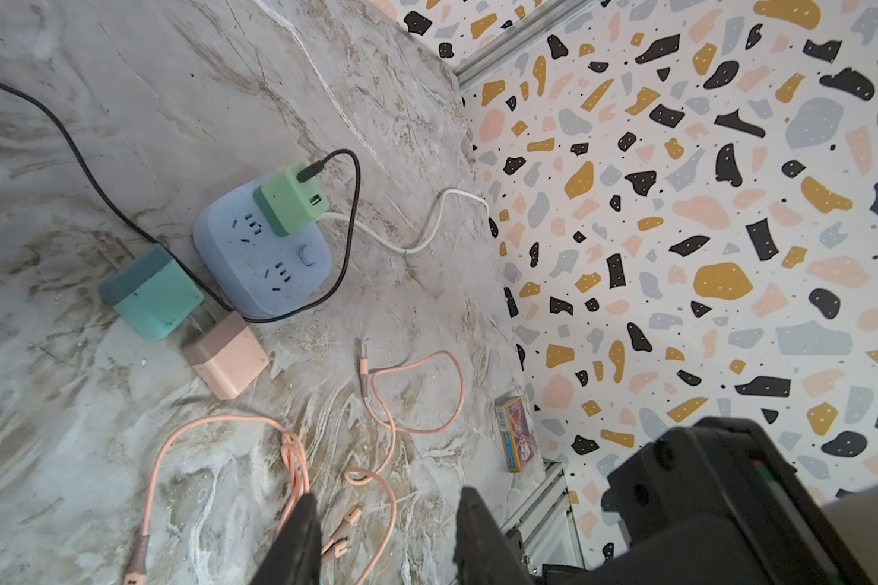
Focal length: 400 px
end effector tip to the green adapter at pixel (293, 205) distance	238 mm
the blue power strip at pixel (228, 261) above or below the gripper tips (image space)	above
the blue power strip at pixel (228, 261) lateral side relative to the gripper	left
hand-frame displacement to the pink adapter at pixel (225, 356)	108 mm left, then 75 mm down, then 160 mm forward
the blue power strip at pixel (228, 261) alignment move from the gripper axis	112 mm left, then 28 mm down
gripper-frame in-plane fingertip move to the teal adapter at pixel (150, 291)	143 mm left, then 26 mm down
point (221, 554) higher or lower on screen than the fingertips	lower
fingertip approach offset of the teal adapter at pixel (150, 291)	156 mm
